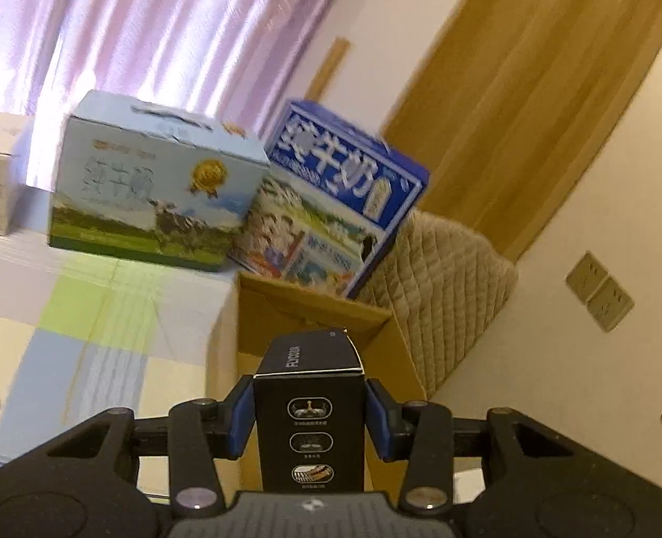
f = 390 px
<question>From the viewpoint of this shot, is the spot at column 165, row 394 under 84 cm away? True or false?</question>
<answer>True</answer>
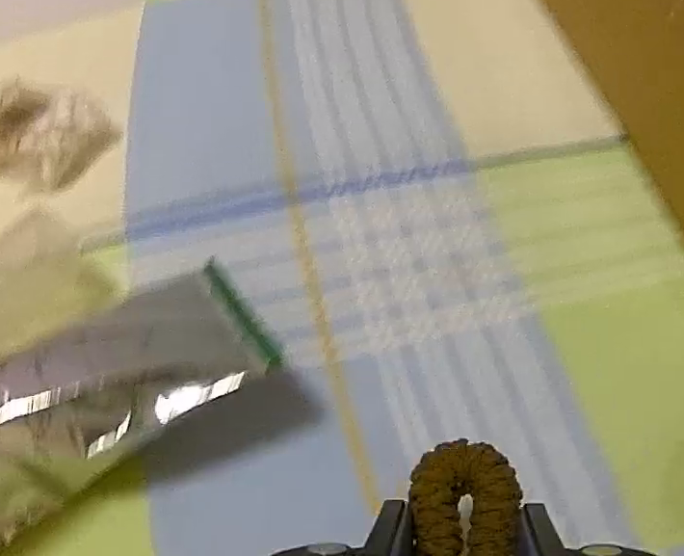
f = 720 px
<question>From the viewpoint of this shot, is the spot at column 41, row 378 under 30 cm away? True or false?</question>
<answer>True</answer>
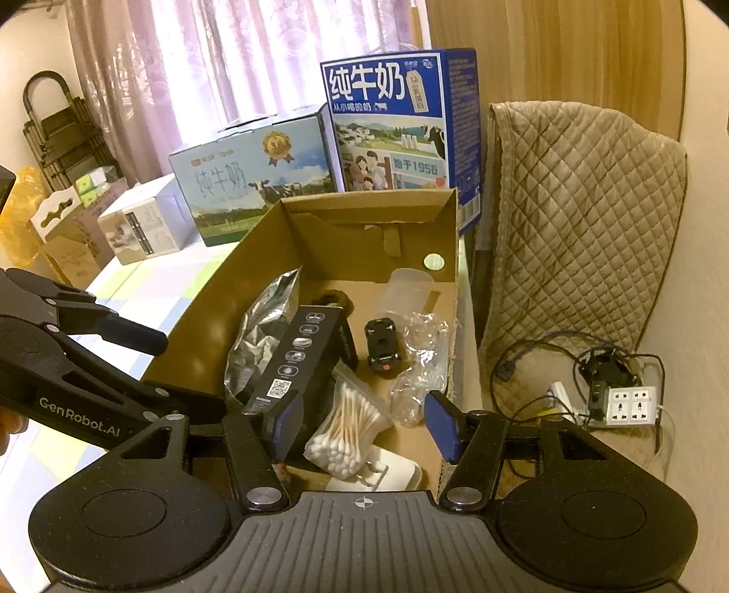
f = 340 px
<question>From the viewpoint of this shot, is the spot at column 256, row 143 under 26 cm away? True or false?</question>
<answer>False</answer>
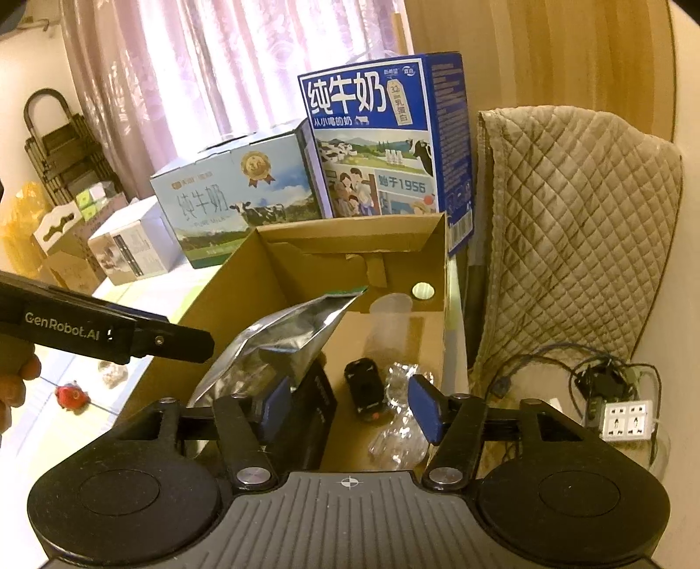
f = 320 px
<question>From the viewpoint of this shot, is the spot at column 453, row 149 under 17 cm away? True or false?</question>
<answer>False</answer>
